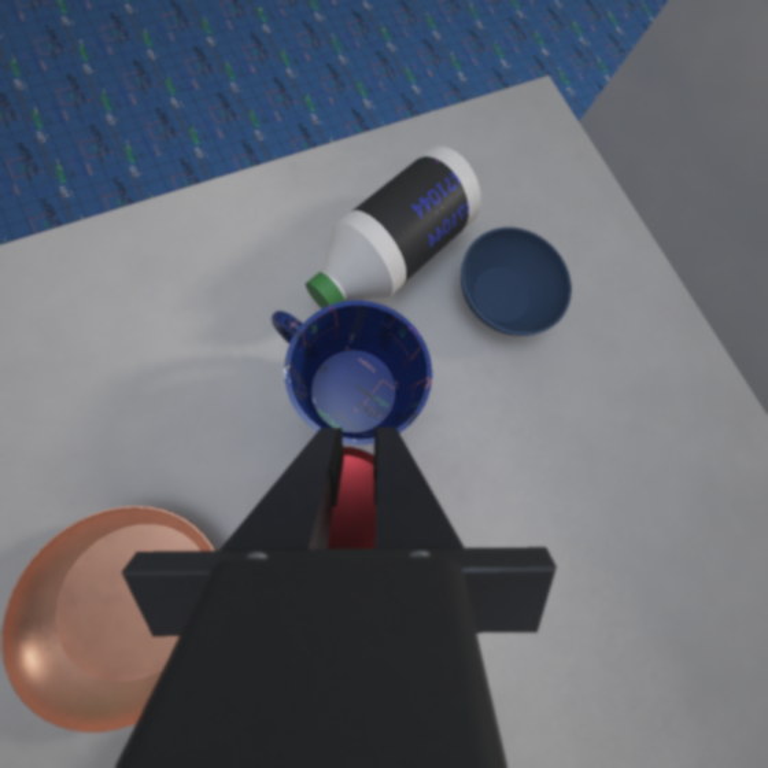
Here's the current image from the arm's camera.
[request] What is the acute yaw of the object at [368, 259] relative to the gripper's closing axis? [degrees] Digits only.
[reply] 45
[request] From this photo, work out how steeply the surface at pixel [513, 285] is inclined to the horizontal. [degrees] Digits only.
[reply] 0
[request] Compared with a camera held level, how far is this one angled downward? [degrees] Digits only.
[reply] 77
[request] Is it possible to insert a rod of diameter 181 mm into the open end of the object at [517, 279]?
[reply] nope
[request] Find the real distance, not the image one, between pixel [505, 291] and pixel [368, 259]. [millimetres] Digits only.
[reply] 147
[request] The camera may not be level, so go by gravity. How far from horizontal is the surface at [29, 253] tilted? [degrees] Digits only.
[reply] 0
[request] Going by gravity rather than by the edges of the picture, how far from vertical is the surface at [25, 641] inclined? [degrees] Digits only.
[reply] 36
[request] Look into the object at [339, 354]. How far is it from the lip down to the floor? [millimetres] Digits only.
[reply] 74
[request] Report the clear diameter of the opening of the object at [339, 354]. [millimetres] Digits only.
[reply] 84
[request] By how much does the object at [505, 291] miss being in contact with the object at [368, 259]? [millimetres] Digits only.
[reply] 13
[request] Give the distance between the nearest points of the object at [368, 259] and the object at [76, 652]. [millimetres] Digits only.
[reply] 176
